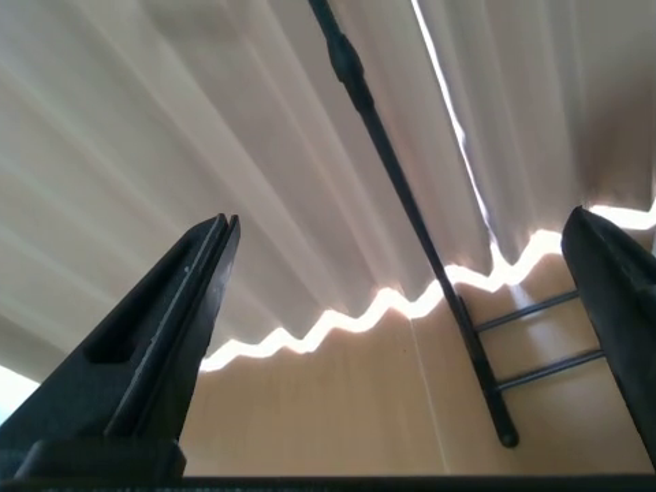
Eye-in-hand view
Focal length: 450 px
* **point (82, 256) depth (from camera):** 112 cm
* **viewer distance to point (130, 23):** 74 cm
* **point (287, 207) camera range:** 101 cm
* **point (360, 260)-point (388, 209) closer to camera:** point (388, 209)
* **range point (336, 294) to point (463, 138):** 56 cm
